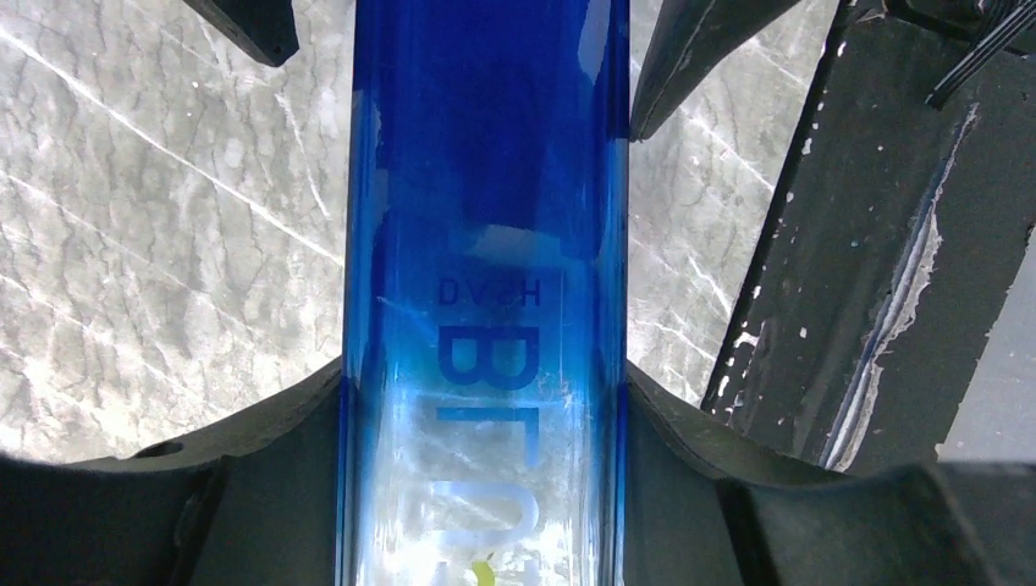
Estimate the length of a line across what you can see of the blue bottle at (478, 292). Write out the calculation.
True size ≈ 5.5 cm
Edge pixels: (347, 289), (625, 296)
Size in pixels = √((625 − 347)² + (296 − 289)²) = 278 px
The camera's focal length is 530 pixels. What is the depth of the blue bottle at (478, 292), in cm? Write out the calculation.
Depth = focal length × true size ÷ size in pixels = 530 × 5.5 ÷ 278 = 10.5 cm
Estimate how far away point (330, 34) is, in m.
0.184
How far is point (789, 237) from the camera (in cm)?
21.8
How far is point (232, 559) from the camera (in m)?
0.067
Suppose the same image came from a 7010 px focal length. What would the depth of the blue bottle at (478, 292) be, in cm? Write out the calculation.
Depth = focal length × true size ÷ size in pixels = 7010 × 5.5 ÷ 278 = 138.7 cm
